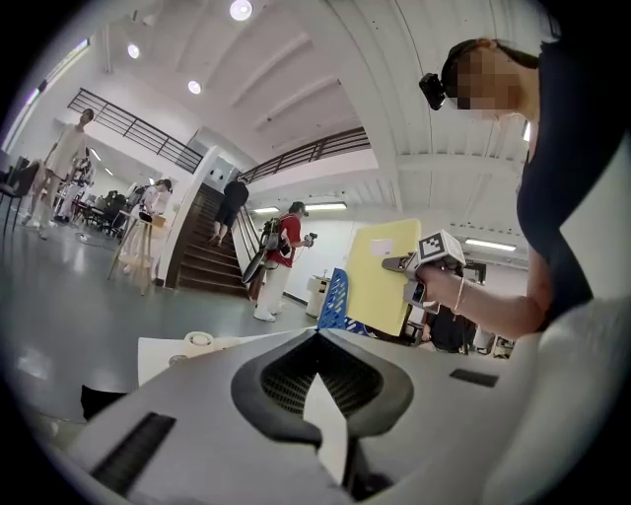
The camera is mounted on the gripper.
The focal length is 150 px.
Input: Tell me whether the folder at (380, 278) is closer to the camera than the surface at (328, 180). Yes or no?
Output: Yes.
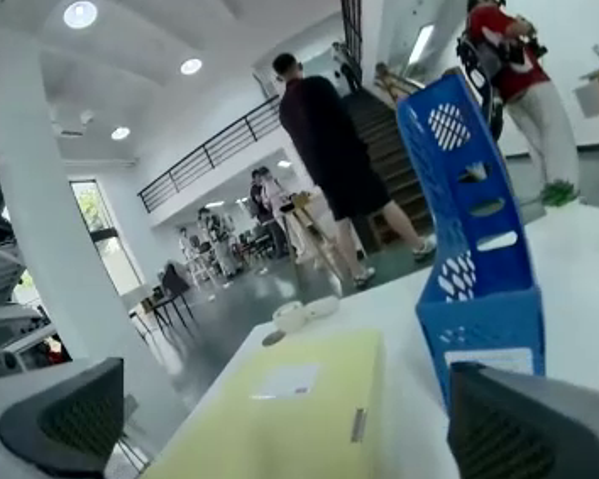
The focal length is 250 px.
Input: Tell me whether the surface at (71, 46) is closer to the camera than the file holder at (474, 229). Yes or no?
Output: No.
